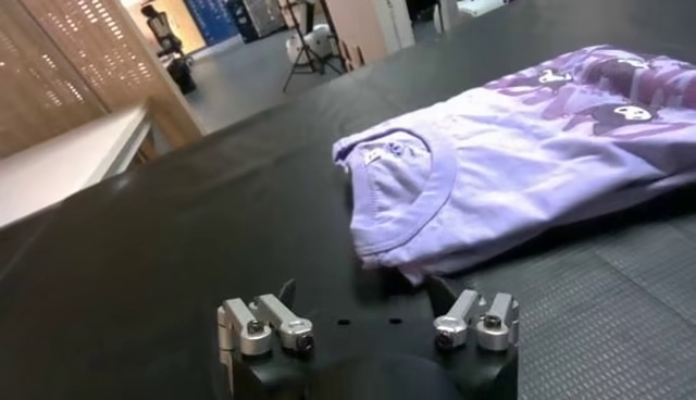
The shirt at (511, 164) — depth in cm?
=> 23.3 cm
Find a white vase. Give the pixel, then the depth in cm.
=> not visible
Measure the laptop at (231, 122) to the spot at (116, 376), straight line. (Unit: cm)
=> not visible
